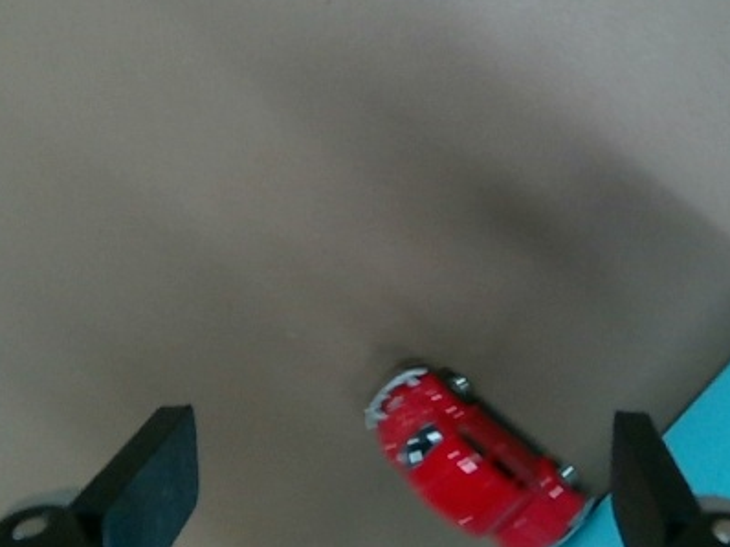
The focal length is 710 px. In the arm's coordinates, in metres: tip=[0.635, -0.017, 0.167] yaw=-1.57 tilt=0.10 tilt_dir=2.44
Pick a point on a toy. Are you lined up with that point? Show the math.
Toy: at (475, 468)
Spot straight below the gripper: (453, 231)
Error right in the picture ~ 0.011 m
Error up in the picture ~ -0.098 m
Picture right, in the arm's axes = (cos(yaw), sin(yaw)) = (cos(-1.57), sin(-1.57)) = (0.001, -1.000)
Picture up, in the arm's axes = (-sin(yaw), cos(yaw)) = (1.000, 0.001)
Move = error right * picture right + error up * picture up = 0.011 * (0.001, -1.000) + (-0.098) * (1.000, 0.001) = (-0.098, -0.011) m
New position = tip + move = (0.635, -0.017) + (-0.098, -0.011) = (0.537, -0.028) m
Distance to move = sqrt((-0.098)**2 + (-0.011)**2) = 0.099 m
Lined up (within 0.02 m)? 0.099 >= 0.02, so no
